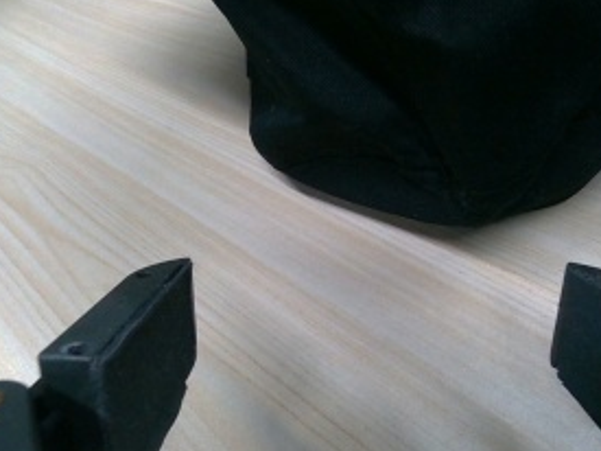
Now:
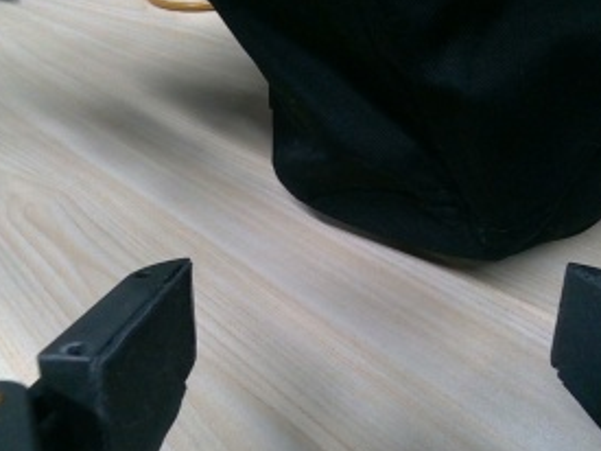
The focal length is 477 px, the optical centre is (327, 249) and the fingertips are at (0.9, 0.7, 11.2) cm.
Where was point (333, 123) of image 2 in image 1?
[310, 85]
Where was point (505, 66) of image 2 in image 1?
[487, 21]
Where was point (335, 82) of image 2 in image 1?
[312, 41]
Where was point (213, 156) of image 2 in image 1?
[188, 128]
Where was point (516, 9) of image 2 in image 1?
out of view
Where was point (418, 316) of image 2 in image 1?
[398, 285]
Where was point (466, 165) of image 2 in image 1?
[447, 127]
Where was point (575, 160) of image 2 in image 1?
[557, 123]
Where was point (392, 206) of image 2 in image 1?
[371, 174]
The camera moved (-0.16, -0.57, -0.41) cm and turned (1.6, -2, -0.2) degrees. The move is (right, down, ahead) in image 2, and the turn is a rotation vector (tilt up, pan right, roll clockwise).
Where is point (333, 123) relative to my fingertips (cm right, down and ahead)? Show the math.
In image 1: (310, 85)
Lens distortion: small
With the camera's turn undone = (310, 85) rotated by (-1.6, 2, 0.2) degrees = (327, 100)
Parallax in y = 100 - 123 = -23 px
Pixels from centre = 100 - 249 = -149 px
Depth = (focal length * move down - pixels from centre * move ahead) / parallax = (477 * (-0.57) - (-149) * (-0.41)) / (-23) = (-271.89 - 61.09) / (-23) = -332.98 / (-23) = 14.5 cm
Right of the camera = (x - centre x) * depth / focal length = (333 - 327) * 14.5 / 477 = 0.2 cm
Down from the camera = (y - centre y) * depth / focal length = (123 - 249) * 14.5 / 477 = -3.8 cm
Offset = (right, down, depth) - fingertips = (0.2, -3.8, 14.5) - (0.9, 0.7, 11.2) = (-0.7, -4.5, 3.3) cm
Is that point where the fingertips would close? no
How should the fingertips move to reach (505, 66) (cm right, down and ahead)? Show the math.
In image 1: (487, 21)
Lens distortion: small
With the camera's turn undone = (487, 21) rotated by (-1.6, 2, 0.2) degrees = (504, 35)
Parallax in y = 35 - 66 = -31 px
Pixels from centre = 35 - 249 = -214 px
Depth = (focal length * move down - pixels from centre * move ahead) / parallax = (477 * (-0.57) - (-214) * (-0.41)) / (-31) = (-271.89 - 87.74) / (-31) = -359.63 / (-31) = 11.6 cm
Right of the camera = (x - centre x) * depth / focal length = (505 - 327) * 11.6 / 477 = 4.3 cm
Down from the camera = (y - centre y) * depth / focal length = (66 - 249) * 11.6 / 477 = -4.5 cm
Offset = (right, down, depth) - fingertips = (4.3, -4.5, 11.6) - (0.9, 0.7, 11.2) = (3.4, -5.2, 0.4) cm
Is that point where the fingertips would close? no
